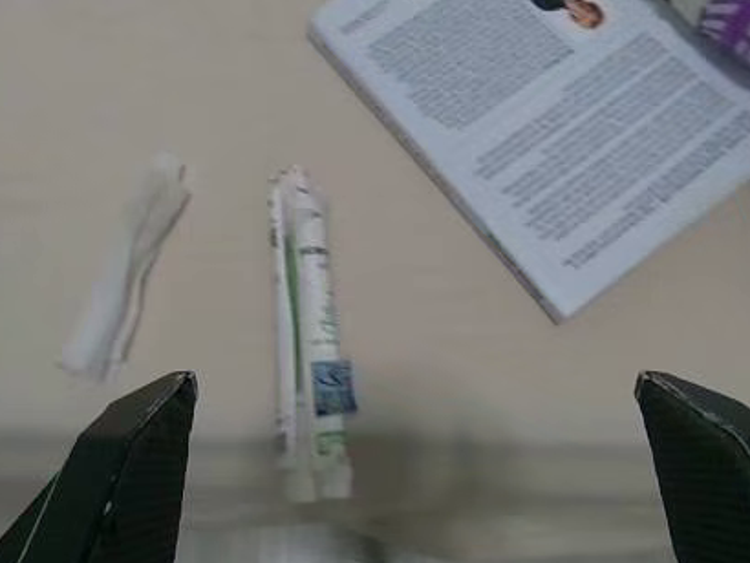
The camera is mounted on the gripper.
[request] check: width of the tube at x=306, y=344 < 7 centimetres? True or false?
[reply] true
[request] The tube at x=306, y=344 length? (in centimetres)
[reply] approximately 15.2 centimetres
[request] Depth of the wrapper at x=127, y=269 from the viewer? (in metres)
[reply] approximately 0.356 metres
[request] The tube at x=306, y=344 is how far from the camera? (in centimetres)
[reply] approximately 33.4 centimetres
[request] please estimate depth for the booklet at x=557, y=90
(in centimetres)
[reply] approximately 36.4 centimetres
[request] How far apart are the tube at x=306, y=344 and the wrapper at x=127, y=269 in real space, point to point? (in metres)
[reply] approximately 0.097 metres
